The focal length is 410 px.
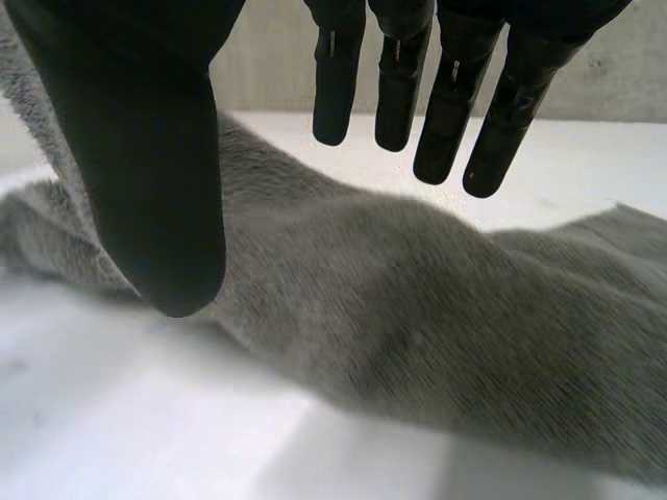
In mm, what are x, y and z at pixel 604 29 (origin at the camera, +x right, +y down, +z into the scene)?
(367, -290, 543)

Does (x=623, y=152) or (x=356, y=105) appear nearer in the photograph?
(x=623, y=152)

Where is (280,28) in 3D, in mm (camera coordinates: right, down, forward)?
(-94, -421, 787)

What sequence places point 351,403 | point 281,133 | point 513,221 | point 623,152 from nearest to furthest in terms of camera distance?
point 351,403 → point 513,221 → point 623,152 → point 281,133

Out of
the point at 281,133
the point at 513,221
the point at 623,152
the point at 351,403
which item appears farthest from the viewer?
the point at 281,133

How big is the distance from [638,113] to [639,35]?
3.88 inches

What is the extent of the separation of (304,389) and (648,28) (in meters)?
0.634

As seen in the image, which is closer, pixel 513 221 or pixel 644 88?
pixel 513 221

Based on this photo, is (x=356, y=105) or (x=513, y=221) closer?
(x=513, y=221)

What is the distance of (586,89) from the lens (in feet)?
1.908

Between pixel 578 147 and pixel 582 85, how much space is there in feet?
0.525

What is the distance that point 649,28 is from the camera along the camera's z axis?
20.47 inches

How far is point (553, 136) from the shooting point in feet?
1.769

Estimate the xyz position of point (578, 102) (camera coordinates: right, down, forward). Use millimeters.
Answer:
(364, -211, 594)

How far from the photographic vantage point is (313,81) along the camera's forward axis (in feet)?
2.639

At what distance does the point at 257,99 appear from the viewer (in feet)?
2.935

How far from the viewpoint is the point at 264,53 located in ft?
2.734

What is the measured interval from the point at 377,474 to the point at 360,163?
0.407 metres

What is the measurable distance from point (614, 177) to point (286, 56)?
0.632 metres

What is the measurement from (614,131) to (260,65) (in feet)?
2.126

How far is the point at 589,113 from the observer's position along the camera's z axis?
0.592 metres

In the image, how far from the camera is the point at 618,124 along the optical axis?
0.567m

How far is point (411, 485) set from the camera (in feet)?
0.506
